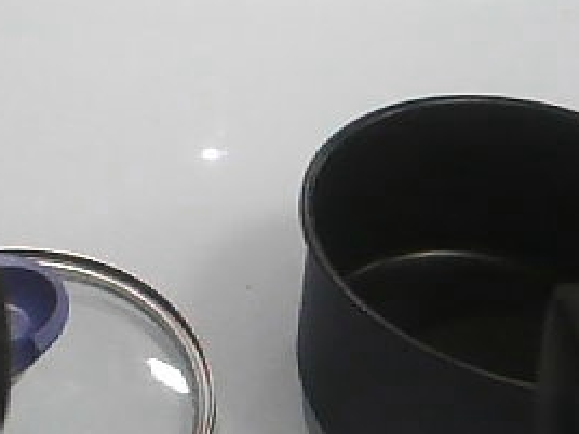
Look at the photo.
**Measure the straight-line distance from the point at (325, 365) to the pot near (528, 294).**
About 13.5 cm, straight-line.

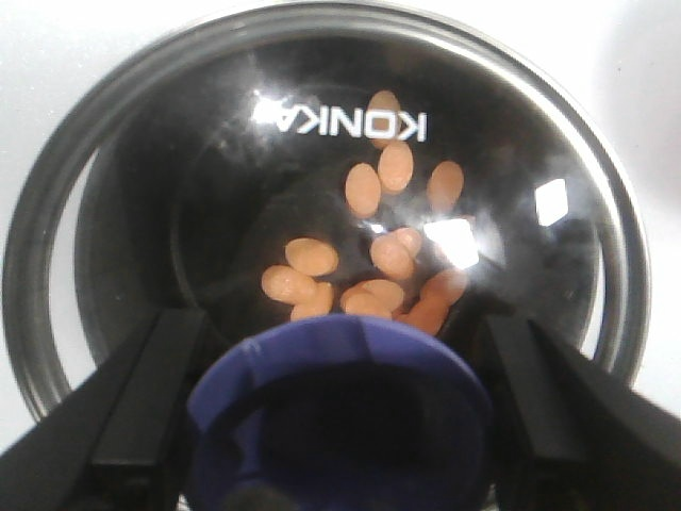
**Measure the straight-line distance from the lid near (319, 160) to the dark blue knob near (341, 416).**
About 16.7 cm, straight-line.

